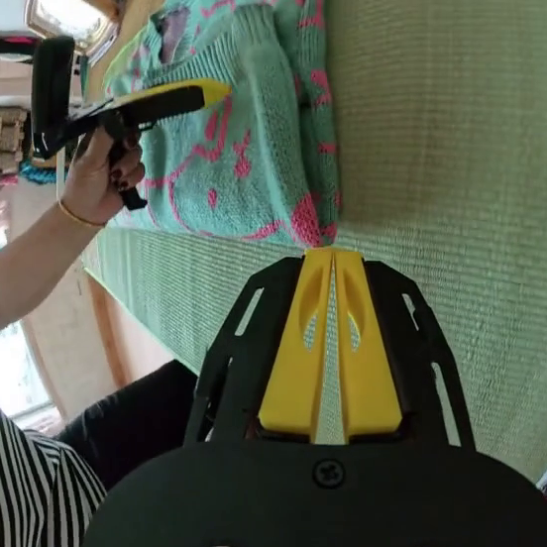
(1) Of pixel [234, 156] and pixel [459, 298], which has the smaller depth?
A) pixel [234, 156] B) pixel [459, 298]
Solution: B)
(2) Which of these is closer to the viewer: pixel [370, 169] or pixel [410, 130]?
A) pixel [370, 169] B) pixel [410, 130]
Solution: B)
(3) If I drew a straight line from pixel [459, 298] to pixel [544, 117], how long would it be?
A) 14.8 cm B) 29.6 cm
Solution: A)
